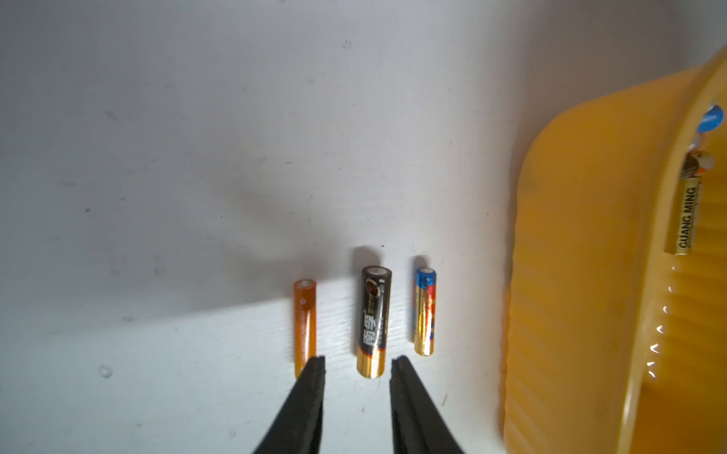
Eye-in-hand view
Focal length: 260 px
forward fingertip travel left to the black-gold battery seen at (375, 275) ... 3.0cm.
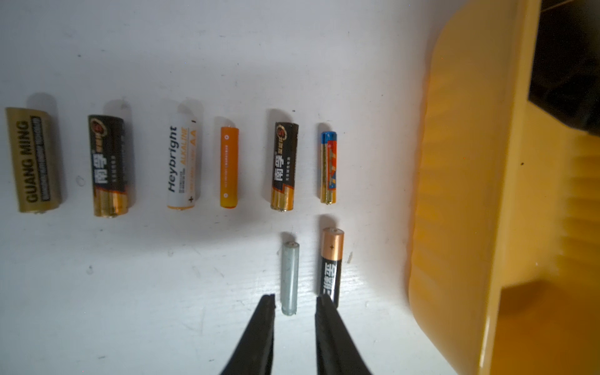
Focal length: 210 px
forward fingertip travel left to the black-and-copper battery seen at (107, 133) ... 4.2cm.
